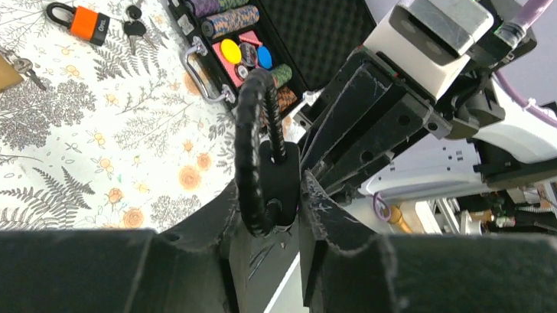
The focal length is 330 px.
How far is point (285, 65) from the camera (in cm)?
73.8
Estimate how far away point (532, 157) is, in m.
0.43
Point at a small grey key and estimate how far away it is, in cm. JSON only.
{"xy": [21, 64], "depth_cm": 38.8}
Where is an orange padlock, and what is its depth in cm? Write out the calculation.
Position in the image: (87, 25)
Endpoints: (72, 34), (81, 7)
Apparent span = sqrt((81 - 72)^2 + (34 - 7)^2) = 28 px
Physical span ≈ 4.0 cm
Distance from the camera = focal length * physical span / apparent span = 330 * 4.0 / 28 = 47.1 cm
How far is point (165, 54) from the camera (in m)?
0.55
